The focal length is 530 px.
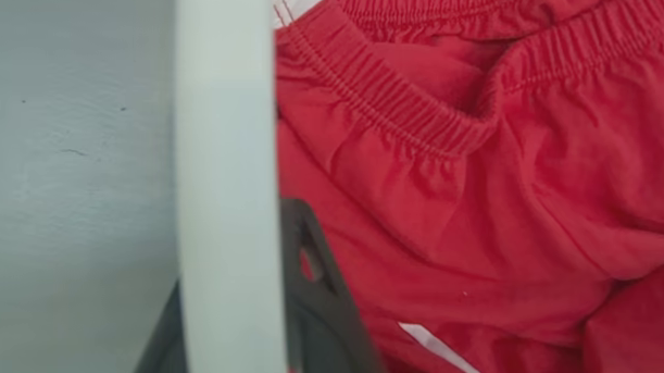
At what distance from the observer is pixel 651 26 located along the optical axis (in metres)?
0.17

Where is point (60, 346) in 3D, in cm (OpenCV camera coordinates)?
(-11.1, 6.6, 20.1)

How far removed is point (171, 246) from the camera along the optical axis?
0.21 meters

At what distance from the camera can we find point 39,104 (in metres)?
0.20

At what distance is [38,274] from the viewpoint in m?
0.20

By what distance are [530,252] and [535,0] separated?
8.3 cm

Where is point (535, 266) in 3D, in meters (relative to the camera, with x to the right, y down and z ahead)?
(0.069, 0.028, 0.189)

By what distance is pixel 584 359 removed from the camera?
20.2 centimetres

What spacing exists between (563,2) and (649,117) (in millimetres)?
45

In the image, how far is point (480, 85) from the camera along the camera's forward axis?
177 millimetres

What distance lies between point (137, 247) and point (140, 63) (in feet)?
0.25

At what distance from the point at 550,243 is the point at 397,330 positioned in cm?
6.0

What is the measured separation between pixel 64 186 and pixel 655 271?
22.4cm

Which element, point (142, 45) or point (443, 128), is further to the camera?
point (142, 45)

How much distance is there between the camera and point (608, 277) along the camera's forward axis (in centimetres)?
19.4

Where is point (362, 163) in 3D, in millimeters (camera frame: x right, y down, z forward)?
(9, -7, 166)

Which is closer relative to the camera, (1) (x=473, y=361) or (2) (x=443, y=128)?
(2) (x=443, y=128)

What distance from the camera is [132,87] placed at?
0.680ft

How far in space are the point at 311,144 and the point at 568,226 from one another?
0.09 meters

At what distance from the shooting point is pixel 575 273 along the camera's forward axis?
189 millimetres
